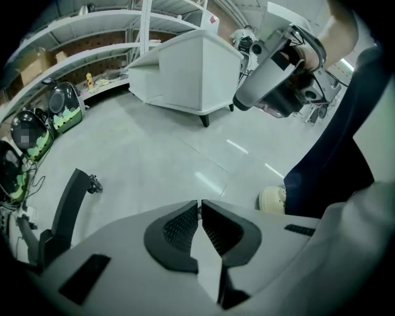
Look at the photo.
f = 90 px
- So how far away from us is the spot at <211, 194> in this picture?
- 0.269m.
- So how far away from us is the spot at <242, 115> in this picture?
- 0.706m.
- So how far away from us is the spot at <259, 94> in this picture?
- 0.078m.
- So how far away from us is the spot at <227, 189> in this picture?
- 0.286m.
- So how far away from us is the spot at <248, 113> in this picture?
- 0.777m.
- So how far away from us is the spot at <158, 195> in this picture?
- 0.246m.
